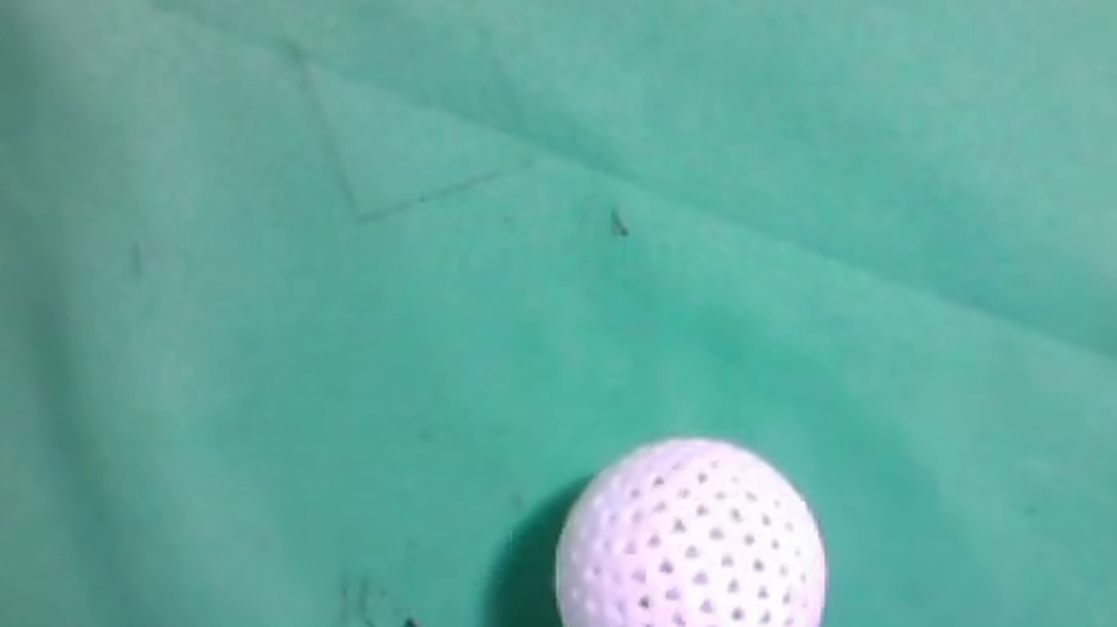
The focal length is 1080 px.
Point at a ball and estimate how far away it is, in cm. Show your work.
Position in the image: (693, 562)
Edge pixels: (557, 576), (825, 576)
Size in the image = 825 - 557 = 268 px
True size ≈ 3.8 cm
Depth = focal length × true size / size in the image = 1080 × 3.8 / 268 = 15.3 cm
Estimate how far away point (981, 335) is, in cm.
17.7
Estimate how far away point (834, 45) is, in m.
0.17
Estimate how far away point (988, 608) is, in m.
0.18
